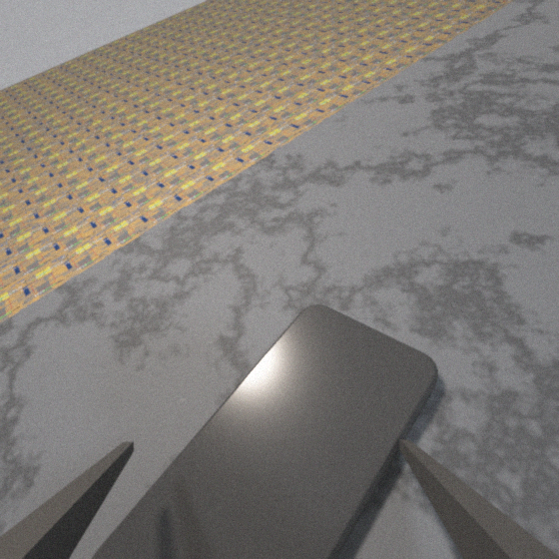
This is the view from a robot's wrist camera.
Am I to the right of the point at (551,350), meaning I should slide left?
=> No
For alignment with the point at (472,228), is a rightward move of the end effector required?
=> Yes
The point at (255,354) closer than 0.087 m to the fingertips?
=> Yes
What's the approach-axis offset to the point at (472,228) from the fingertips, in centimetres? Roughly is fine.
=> 8 cm.
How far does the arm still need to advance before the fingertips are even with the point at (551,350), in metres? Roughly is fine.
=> About 0.02 m along the axis.
